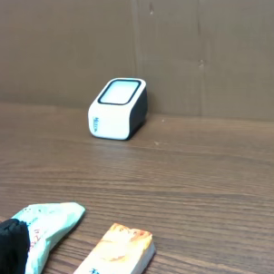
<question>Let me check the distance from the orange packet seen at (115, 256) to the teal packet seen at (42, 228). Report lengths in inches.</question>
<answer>~3.9 in.</answer>
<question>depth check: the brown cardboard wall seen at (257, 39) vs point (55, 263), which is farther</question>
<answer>The brown cardboard wall seen at (257, 39).</answer>
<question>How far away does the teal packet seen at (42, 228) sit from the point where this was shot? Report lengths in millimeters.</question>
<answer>~348 mm.</answer>
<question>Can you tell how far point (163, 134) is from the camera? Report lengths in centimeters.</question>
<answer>~58.1 cm.</answer>
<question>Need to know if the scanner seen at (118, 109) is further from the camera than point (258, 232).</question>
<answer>Yes.</answer>
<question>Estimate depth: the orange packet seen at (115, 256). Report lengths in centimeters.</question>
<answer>~29.7 cm.</answer>
